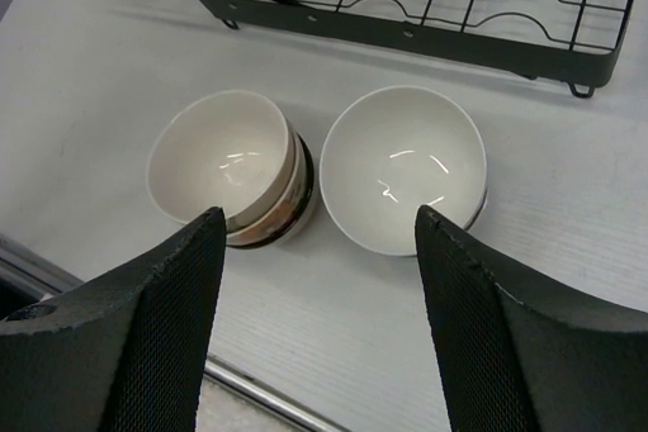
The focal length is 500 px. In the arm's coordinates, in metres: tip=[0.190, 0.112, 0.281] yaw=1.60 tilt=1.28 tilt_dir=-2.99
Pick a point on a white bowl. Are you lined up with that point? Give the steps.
White bowl: at (405, 150)
Spot straight below the gripper: (457, 290)
Gap right in the image ~ -0.021 m
Gap up in the image ~ 0.099 m
Image right, in the arm's axes = (cos(yaw), sin(yaw)) = (cos(1.60), sin(1.60)) = (-0.029, 1.000)
Image up, in the arm's axes = (-sin(yaw), cos(yaw)) = (-1.000, -0.029)
Move = gap right * image right + gap up * image up = -0.021 * (-0.029, 1.000) + 0.099 * (-1.000, -0.029) = (-0.098, -0.024) m
Target = tip + move = (0.190, 0.112) + (-0.098, -0.024) = (0.092, 0.088) m
Length of the move = sqrt((-0.098)**2 + (-0.024)**2) = 0.101 m
Lined up (within 0.02 m)? 0.101 >= 0.02, so no
